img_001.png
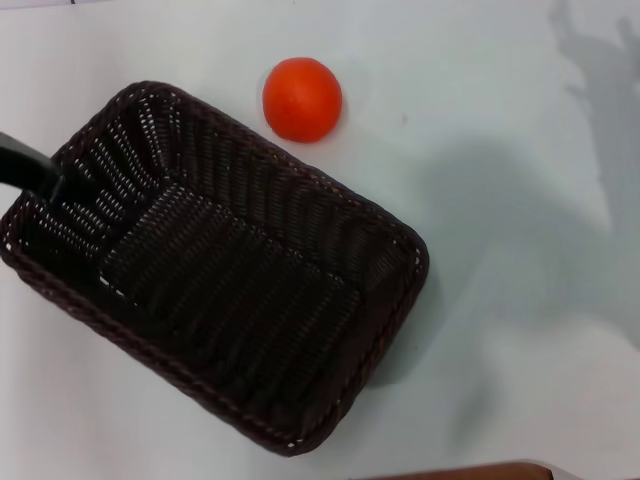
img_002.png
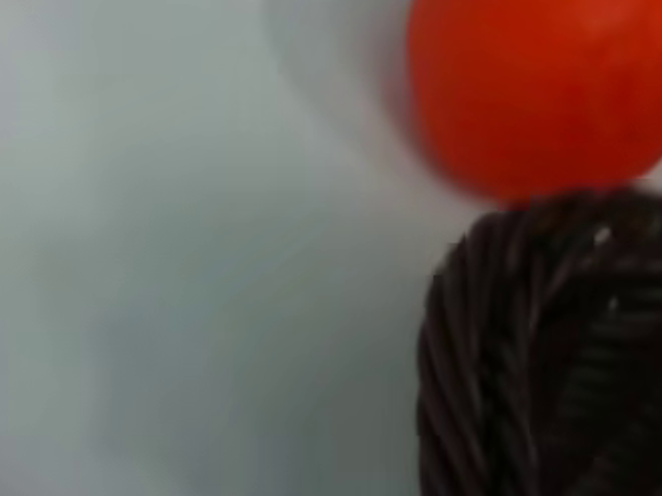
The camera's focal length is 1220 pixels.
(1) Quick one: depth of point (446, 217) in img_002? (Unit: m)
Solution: Roughly 0.345 m from the viewpoint.
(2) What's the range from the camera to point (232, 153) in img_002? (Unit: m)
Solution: Point (232, 153) in img_002 sits about 0.347 m away.
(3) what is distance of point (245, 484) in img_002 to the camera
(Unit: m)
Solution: About 0.298 m from the camera.
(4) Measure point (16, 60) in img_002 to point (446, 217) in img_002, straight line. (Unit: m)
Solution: Roughly 0.130 m.
